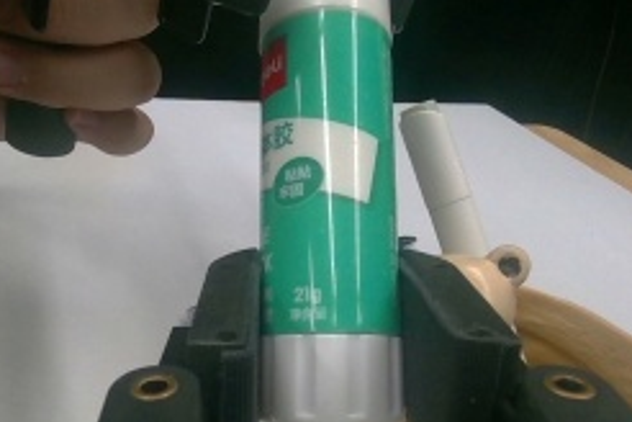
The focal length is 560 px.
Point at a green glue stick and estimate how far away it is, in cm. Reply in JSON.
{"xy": [332, 369], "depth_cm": 8.3}
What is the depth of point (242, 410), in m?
0.07
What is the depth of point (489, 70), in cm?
132.6
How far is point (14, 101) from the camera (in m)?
0.19
